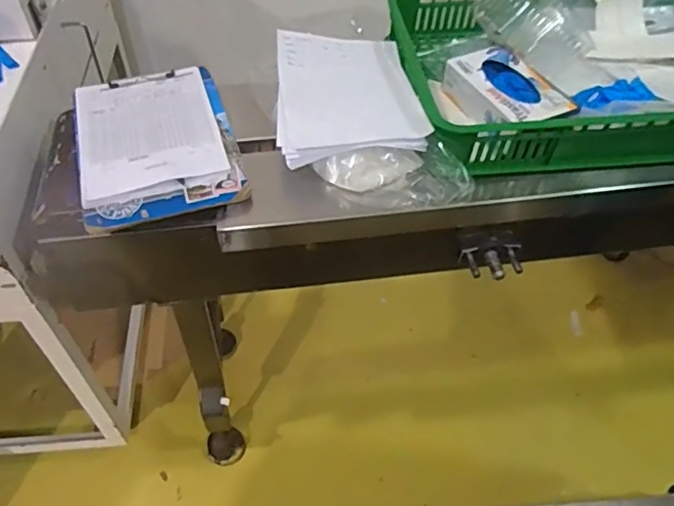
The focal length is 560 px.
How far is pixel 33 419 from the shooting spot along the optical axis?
1486 mm

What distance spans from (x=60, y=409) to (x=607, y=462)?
1437mm

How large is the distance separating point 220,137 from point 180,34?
2.704 feet

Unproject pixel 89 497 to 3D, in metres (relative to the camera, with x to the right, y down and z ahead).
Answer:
(-0.620, 0.613, 1.361)

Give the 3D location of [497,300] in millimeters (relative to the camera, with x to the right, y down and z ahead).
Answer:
(506, 150, 1815)

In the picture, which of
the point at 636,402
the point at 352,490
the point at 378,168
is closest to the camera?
the point at 378,168

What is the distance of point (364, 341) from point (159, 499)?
0.717 meters

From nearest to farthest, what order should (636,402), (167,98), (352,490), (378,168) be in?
(378,168) < (167,98) < (352,490) < (636,402)

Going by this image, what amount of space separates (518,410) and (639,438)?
11.52 inches

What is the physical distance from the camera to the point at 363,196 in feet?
2.731

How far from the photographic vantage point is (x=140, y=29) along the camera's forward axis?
1514 millimetres

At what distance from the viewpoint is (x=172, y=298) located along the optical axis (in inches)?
38.91

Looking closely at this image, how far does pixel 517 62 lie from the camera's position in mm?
921

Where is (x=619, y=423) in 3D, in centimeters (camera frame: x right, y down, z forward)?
(74.2, 45.0, 153.1)

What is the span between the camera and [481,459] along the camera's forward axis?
1500 millimetres

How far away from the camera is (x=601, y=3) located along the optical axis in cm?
104.0

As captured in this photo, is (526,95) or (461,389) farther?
(461,389)

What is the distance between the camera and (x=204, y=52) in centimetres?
152.3

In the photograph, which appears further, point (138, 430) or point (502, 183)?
point (138, 430)

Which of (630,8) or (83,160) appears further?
(630,8)

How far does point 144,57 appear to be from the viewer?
1479mm

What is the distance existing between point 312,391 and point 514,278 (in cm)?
73.5

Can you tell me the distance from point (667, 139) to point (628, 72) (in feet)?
0.583
